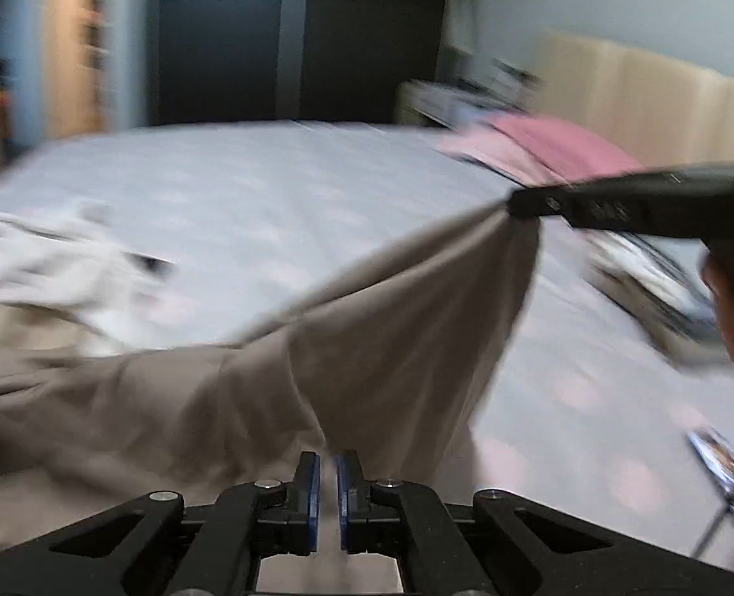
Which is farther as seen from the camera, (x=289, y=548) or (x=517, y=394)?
(x=517, y=394)

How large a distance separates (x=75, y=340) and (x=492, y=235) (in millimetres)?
369

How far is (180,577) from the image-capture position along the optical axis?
6.0 cm

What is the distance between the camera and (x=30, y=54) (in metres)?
2.586

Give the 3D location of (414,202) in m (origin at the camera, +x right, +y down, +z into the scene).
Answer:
(0.104, -0.210, 1.038)

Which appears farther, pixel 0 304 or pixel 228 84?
pixel 228 84

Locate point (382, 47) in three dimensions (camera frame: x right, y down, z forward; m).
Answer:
(0.109, -1.421, 2.457)

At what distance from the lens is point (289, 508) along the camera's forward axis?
0.098 meters

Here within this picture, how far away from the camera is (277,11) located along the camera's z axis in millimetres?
2202

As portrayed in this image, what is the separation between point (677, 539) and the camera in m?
0.363

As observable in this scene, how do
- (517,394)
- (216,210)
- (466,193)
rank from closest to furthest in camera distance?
1. (517,394)
2. (216,210)
3. (466,193)

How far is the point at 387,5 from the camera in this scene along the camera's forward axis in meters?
2.338

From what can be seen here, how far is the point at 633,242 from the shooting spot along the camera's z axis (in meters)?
0.738

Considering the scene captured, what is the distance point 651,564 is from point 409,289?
0.148 m

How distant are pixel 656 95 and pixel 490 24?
4.513 ft

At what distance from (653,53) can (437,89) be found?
1111 millimetres

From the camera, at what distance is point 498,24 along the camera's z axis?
2268 millimetres

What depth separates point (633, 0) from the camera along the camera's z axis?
1.357 m

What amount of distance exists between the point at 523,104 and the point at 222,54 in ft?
5.045

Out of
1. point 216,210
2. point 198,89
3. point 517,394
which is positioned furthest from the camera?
point 198,89

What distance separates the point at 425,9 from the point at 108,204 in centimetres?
229.3

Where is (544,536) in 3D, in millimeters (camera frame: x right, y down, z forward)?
(36, 45, 81)

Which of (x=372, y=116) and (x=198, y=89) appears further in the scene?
(x=372, y=116)
